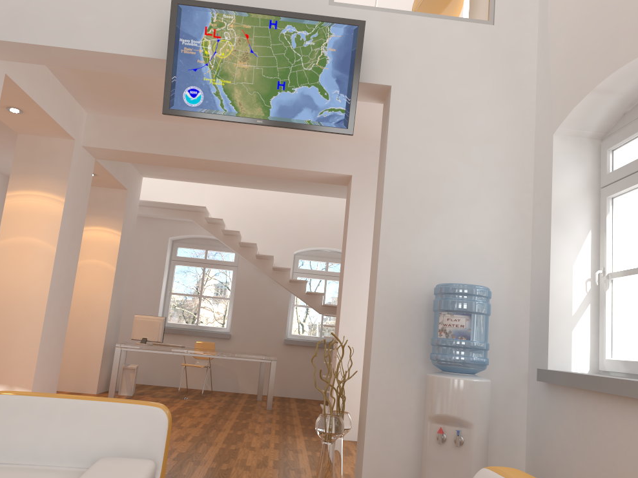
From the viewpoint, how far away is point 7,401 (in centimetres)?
271

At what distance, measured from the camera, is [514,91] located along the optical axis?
14.4 ft

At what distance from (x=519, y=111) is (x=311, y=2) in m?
1.80

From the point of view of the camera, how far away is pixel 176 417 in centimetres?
669

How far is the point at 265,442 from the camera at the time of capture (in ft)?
18.7

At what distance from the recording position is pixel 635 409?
2.80 meters

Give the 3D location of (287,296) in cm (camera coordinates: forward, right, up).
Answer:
(1039, -57, -104)

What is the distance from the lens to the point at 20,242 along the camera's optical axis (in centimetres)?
618

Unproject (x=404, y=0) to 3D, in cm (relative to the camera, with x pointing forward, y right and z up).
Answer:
(449, 67, 187)

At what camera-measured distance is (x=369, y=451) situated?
3.88m

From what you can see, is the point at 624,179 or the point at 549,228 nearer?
the point at 624,179

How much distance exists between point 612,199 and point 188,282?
32.4 feet

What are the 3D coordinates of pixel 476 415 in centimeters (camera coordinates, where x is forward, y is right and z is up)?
(353, 97, -109)

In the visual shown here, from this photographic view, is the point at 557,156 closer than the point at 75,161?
Yes

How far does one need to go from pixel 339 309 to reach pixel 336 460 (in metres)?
2.58

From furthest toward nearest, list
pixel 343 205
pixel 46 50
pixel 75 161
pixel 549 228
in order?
1. pixel 343 205
2. pixel 75 161
3. pixel 46 50
4. pixel 549 228

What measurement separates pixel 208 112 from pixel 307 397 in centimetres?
706

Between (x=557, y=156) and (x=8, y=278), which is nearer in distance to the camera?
(x=557, y=156)

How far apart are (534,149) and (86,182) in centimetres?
509

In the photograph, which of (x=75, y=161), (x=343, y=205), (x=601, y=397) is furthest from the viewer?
(x=343, y=205)

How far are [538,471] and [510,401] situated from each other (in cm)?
48

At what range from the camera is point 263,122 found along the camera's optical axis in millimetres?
4149

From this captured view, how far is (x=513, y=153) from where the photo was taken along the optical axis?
4.31m
